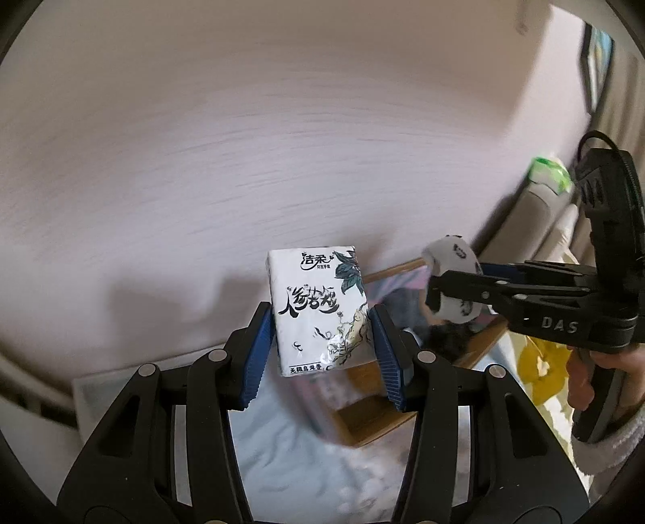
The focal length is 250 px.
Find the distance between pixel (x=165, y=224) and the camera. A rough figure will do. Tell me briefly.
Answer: 185 mm.
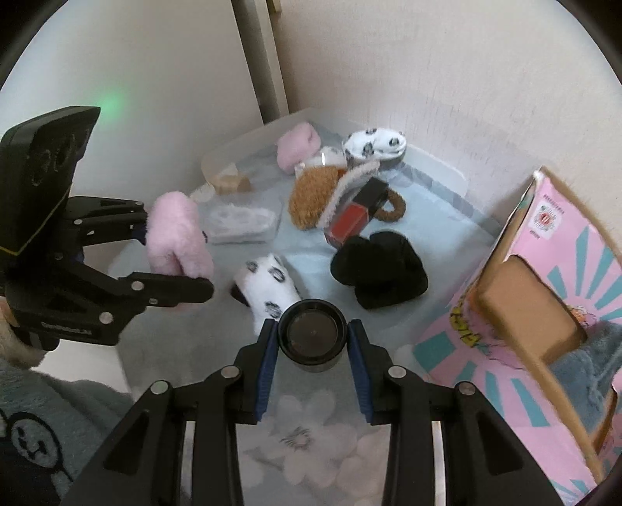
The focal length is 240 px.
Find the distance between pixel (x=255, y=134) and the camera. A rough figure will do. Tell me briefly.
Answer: 302 mm.
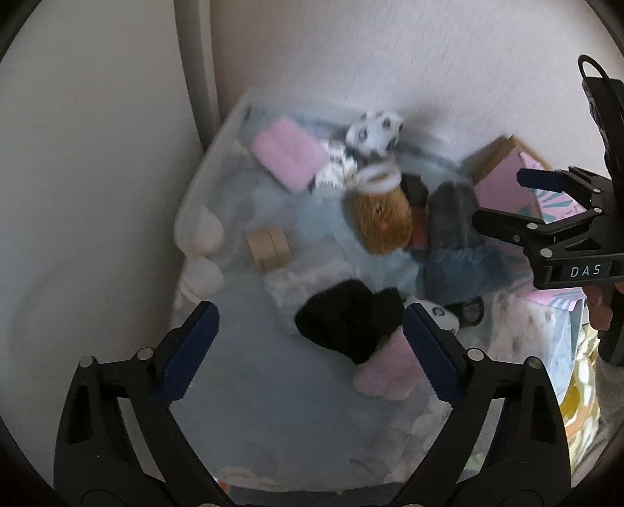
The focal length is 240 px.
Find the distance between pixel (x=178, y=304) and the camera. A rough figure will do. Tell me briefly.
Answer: 194 mm.
